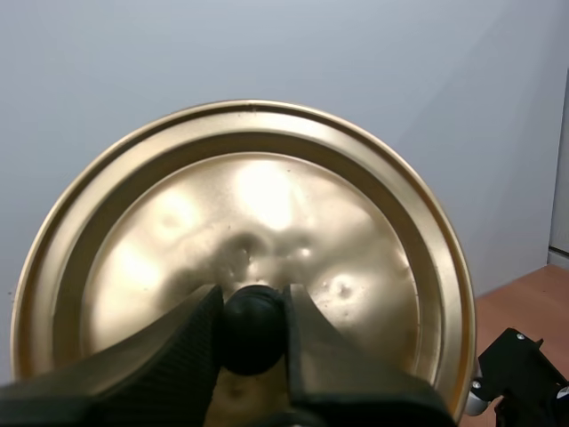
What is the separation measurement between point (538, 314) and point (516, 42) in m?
0.474

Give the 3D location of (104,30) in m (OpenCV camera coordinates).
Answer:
(-0.187, -0.183, 0.343)

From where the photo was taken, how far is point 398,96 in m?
0.494

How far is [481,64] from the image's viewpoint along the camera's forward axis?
0.527 meters

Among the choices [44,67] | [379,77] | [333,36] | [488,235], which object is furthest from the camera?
[488,235]

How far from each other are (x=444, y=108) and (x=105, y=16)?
1.522 ft

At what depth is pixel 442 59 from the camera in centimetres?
50.0

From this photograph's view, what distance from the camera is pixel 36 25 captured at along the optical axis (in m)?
0.323

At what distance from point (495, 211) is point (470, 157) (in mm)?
135

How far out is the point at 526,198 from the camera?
2.169 feet

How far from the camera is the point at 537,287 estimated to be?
69.0cm

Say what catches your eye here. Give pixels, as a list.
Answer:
- lid [268,197]

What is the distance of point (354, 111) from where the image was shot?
0.476 metres

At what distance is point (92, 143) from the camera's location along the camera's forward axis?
1.219ft

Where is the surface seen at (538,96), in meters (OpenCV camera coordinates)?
(0.426, -0.200, 0.589)

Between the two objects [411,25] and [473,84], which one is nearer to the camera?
[411,25]

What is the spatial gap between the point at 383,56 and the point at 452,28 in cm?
12.1

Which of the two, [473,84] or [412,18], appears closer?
[412,18]
